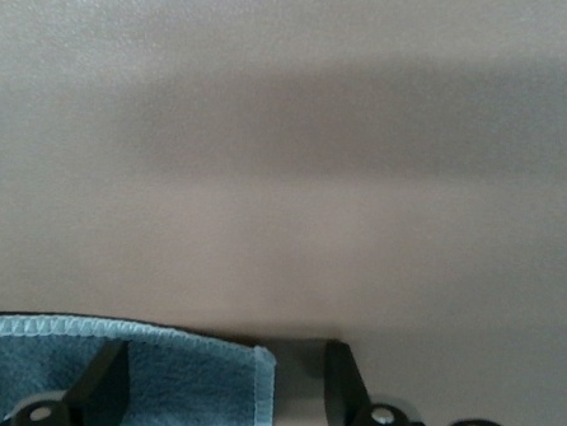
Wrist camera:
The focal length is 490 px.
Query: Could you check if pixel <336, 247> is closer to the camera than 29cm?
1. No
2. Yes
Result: 2. Yes
